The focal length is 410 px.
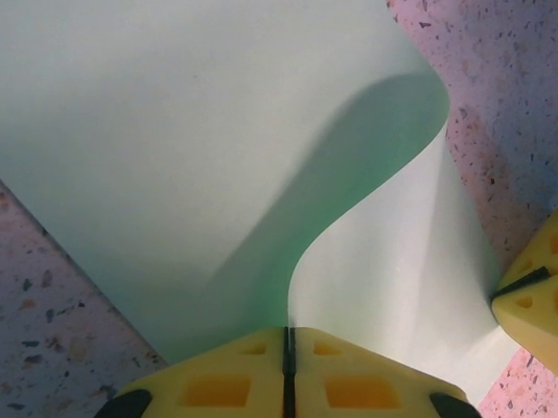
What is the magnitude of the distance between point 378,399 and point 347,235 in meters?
0.05

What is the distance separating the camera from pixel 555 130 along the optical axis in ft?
0.47

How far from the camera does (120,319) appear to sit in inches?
3.26

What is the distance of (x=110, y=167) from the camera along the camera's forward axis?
7.9cm

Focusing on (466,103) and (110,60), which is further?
(466,103)

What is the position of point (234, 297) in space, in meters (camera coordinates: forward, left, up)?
(0.093, 0.010, -0.020)

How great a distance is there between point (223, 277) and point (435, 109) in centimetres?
7.6

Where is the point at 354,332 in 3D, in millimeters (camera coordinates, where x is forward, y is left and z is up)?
(111, -21, -34)

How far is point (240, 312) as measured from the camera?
0.310ft

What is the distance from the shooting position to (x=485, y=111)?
0.12 meters

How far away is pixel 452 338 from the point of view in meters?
0.13

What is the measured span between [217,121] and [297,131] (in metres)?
0.02

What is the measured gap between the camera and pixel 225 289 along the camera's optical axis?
0.09 m

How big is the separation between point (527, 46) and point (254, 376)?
0.14m

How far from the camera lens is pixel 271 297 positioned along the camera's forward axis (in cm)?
9.8

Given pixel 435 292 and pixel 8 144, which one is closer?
pixel 8 144

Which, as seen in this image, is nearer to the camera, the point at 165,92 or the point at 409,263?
the point at 165,92

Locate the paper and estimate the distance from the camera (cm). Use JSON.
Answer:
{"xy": [159, 106], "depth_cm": 8.2}
